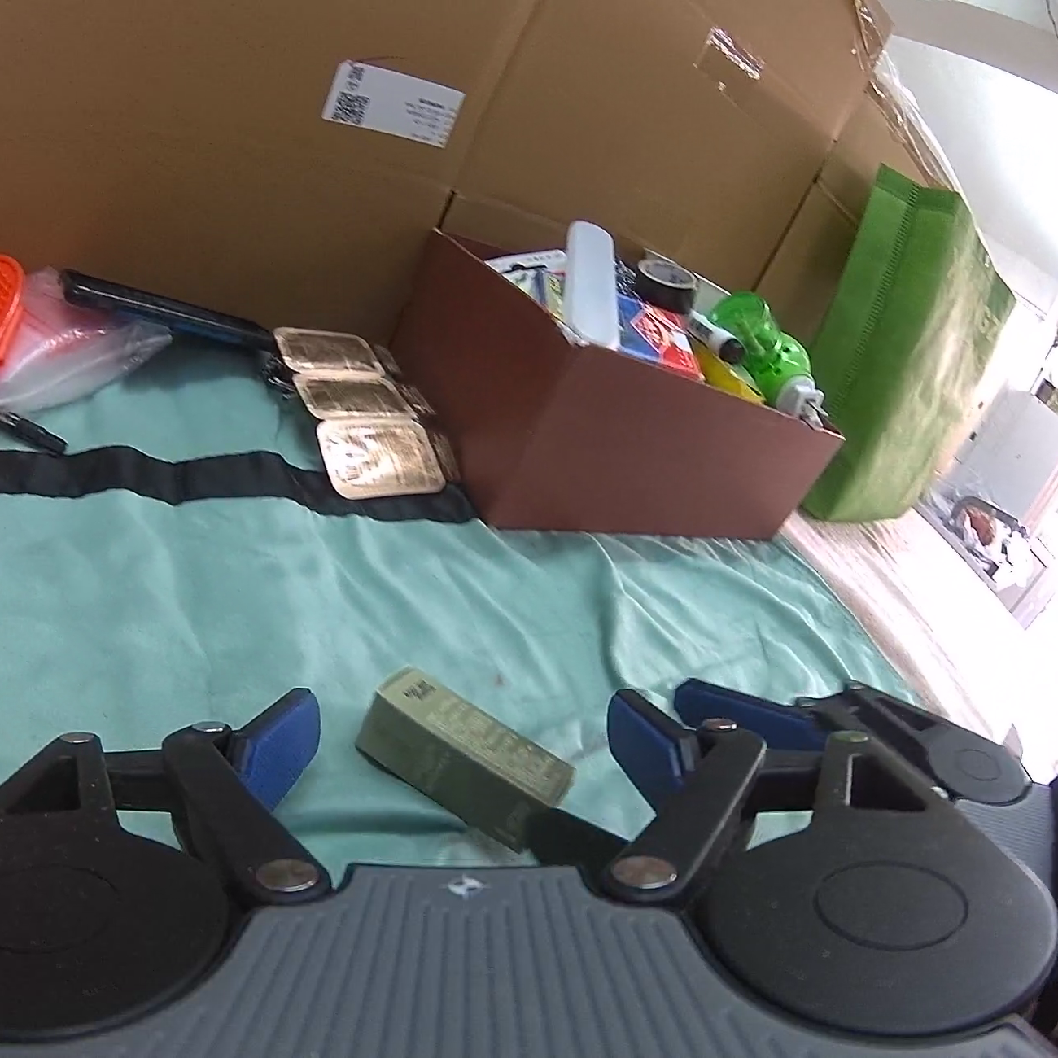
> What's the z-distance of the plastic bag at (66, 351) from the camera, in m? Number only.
0.226
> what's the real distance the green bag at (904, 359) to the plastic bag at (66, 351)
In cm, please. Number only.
61.4
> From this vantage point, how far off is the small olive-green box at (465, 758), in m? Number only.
0.148
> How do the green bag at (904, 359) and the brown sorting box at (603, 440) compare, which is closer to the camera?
brown sorting box
